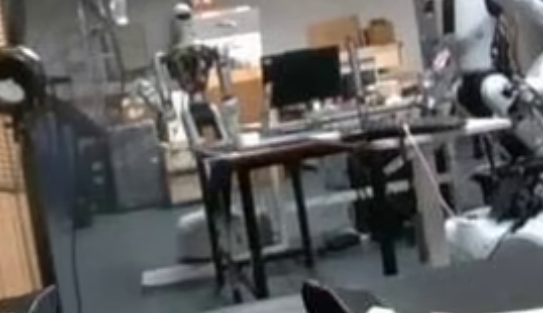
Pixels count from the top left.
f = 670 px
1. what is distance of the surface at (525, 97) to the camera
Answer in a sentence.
From the lens, the surface at (525, 97) is about 269 centimeters away.
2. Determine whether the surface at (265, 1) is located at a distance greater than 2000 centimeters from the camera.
Nope.
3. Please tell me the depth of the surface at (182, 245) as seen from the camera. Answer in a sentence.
The surface at (182, 245) appears at a camera distance of 415 centimeters.
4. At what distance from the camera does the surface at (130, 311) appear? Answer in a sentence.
Measured from the camera, the surface at (130, 311) is 322 centimeters away.
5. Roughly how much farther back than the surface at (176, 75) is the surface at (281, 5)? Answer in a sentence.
The camera's distance to the surface at (281, 5) is greater than its distance to the surface at (176, 75) by 310 centimeters.
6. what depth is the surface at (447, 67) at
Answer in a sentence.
The surface at (447, 67) lies at roughly 315 centimeters from the camera.
